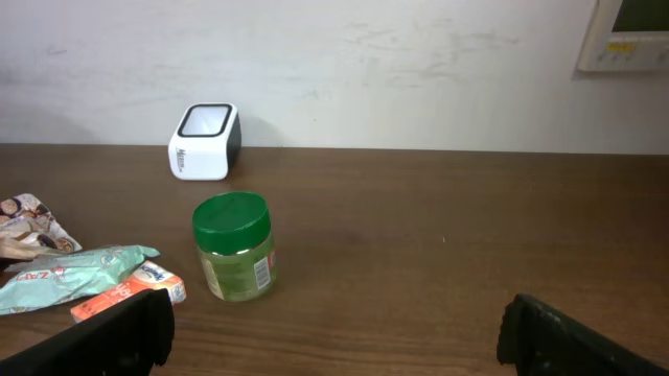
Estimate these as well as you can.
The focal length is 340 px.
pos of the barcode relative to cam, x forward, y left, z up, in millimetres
(304, 62, -72)
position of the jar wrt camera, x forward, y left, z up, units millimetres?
(290, 85, -27)
